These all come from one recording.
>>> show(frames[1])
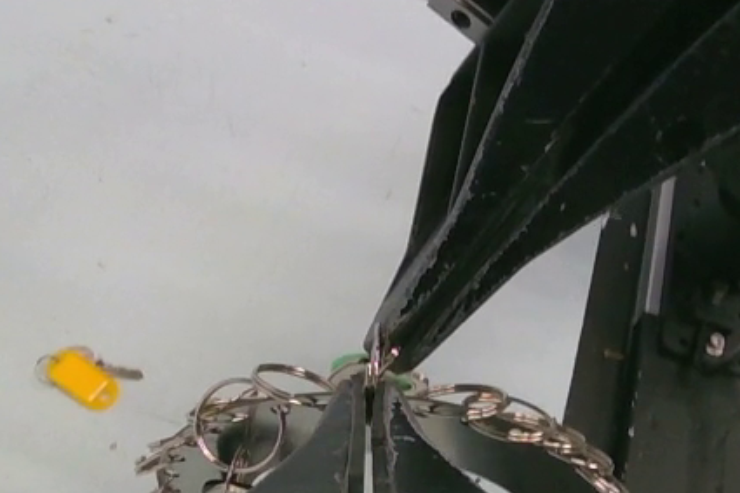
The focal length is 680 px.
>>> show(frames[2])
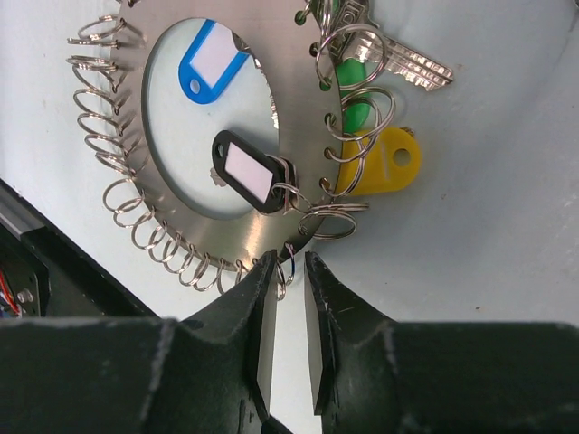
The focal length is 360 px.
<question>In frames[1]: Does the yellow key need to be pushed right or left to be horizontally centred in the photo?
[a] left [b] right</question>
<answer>b</answer>
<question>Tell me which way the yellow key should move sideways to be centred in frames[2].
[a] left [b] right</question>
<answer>a</answer>
